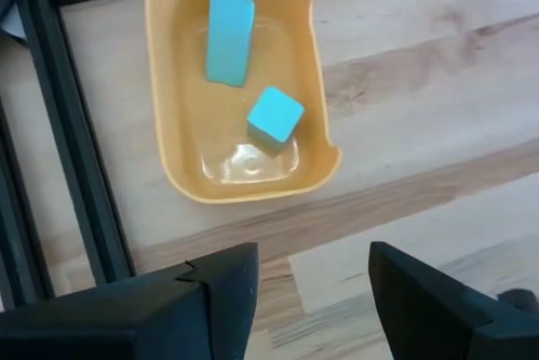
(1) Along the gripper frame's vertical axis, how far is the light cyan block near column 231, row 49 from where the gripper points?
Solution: up by 70 millimetres
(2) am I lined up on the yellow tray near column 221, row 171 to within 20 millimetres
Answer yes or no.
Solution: no
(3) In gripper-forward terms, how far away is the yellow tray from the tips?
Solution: 149 millimetres
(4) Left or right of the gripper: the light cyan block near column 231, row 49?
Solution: left
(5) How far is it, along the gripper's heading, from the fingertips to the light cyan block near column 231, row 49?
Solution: 167 millimetres
